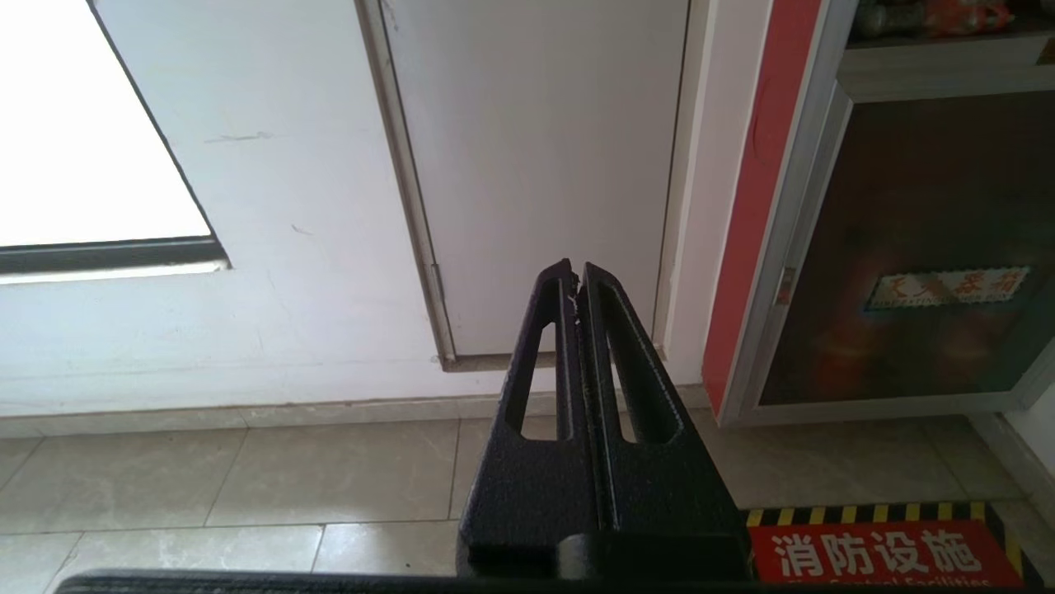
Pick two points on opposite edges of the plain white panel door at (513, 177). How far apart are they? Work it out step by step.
Real size ≈ 49.2 cm
Edges: (417, 177), (668, 177)
Size in pixels = 668 − 417 = 251 px
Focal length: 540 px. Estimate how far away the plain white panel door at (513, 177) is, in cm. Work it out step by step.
Depth = focal length × real size / size in pixels = 540 × 49.2 / 251 = 105.8 cm
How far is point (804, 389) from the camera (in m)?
1.155
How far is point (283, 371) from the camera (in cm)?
138.6
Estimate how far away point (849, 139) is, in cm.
79.5
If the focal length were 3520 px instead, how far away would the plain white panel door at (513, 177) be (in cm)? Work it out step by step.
Depth = focal length × real size / size in pixels = 3520 × 49.2 / 251 = 690.0 cm
